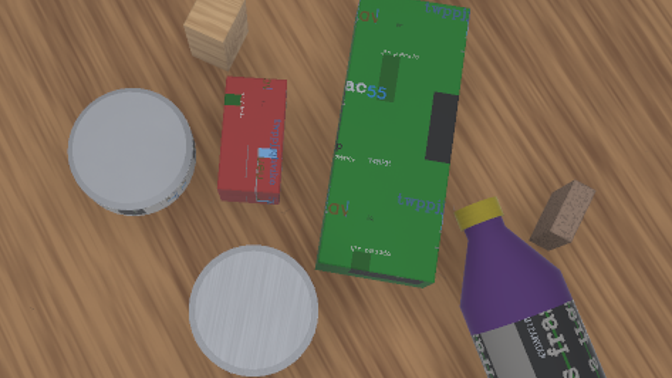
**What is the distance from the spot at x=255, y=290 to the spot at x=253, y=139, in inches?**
4.7 in.

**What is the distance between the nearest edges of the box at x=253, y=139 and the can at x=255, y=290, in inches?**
1.6 in.

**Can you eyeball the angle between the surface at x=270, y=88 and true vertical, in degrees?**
90 deg.

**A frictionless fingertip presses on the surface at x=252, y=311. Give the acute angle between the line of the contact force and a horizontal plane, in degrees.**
90 deg.

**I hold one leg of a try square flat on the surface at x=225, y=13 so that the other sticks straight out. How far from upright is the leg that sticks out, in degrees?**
0 deg.

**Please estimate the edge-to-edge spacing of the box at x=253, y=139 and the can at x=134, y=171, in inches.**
0.8 in.

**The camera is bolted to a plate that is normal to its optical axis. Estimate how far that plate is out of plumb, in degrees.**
79 deg.

